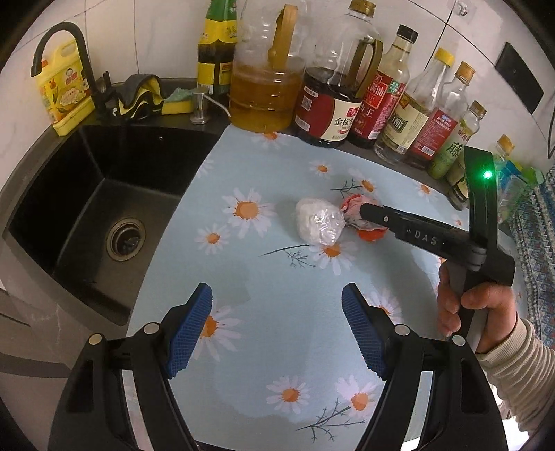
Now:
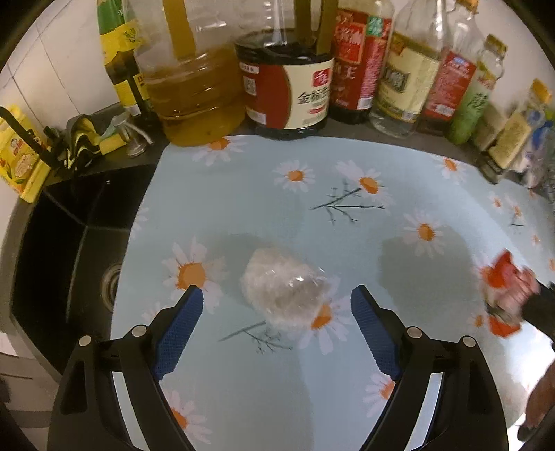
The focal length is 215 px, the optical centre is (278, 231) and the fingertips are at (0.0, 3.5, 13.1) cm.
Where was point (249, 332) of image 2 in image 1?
[287, 251]
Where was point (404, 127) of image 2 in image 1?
[396, 158]
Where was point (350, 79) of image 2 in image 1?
[368, 117]
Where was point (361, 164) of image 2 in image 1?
[364, 173]
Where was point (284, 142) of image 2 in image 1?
[316, 147]
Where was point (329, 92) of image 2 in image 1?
[352, 122]
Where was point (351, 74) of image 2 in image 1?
[370, 114]
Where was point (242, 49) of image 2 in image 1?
[310, 78]
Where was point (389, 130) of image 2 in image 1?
[385, 157]
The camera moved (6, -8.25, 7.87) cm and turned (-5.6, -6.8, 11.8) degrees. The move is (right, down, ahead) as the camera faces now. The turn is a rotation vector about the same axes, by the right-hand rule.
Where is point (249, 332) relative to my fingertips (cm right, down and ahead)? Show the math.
In image 1: (287, 251)
Lens distortion: too large to triangulate
Depth ≈ 14.9 cm
Right of the camera ≈ -2.2 cm
Down from the camera ≈ 7.7 cm
From the fingertips = (right, down, depth) - fingertips = (-2.2, 7.7, 14.9) - (0.0, 3.5, 13.1) = (-2.2, 4.2, 1.8) cm
Between the fingers? no
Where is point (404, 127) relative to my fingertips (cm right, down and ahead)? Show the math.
In image 1: (396, 158)
Lens distortion: too large to triangulate
Depth ≈ 21.3 cm
Right of the camera ≈ 15.9 cm
Down from the camera ≈ -13.1 cm
From the fingertips = (right, down, depth) - fingertips = (15.9, -13.1, 21.3) - (0.0, 3.5, 13.1) = (15.9, -16.6, 8.2) cm
Between the fingers? no
